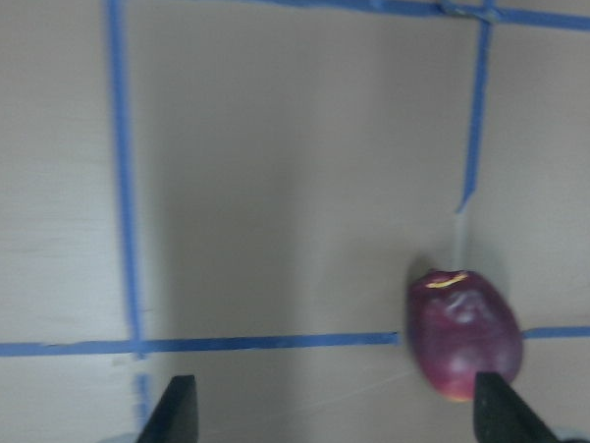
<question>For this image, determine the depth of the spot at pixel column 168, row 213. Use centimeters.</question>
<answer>About 30.9 centimeters</answer>
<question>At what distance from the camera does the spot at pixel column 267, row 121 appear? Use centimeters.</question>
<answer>About 30.5 centimeters</answer>
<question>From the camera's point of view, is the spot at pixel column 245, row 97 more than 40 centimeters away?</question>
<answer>No</answer>
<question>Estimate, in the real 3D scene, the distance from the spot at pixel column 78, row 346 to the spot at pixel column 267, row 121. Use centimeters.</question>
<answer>About 20.5 centimeters</answer>
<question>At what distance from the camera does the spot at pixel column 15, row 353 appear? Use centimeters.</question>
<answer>About 31.5 centimeters</answer>
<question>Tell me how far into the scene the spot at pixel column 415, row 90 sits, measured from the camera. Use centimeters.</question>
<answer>About 31.4 centimeters</answer>
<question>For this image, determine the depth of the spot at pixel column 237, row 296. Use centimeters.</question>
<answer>About 32.8 centimeters</answer>
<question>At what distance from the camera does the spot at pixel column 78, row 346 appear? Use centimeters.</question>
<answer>About 31.9 centimeters</answer>
